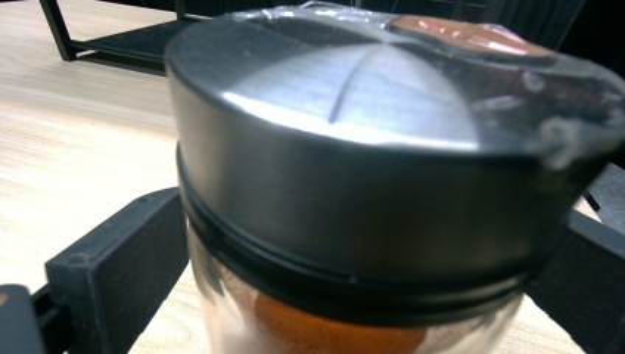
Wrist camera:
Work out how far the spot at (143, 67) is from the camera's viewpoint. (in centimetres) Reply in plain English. The range from the camera to the spot at (143, 67) is 41.4 cm.
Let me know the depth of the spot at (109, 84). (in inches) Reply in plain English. The spot at (109, 84) appears at a camera distance of 14.3 in.
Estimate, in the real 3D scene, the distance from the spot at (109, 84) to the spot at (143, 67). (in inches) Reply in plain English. The distance separating the spot at (109, 84) and the spot at (143, 67) is roughly 2.6 in.
